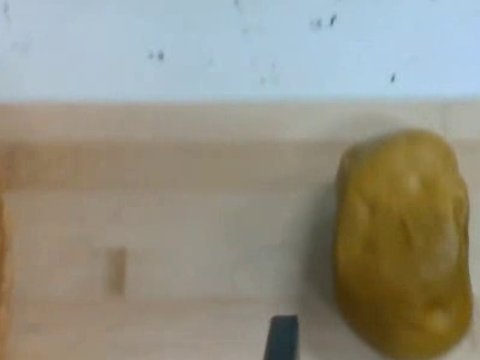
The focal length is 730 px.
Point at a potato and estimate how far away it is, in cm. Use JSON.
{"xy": [404, 243], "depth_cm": 27.2}
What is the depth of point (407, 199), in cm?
27.8
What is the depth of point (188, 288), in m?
0.32
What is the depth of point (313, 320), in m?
0.31
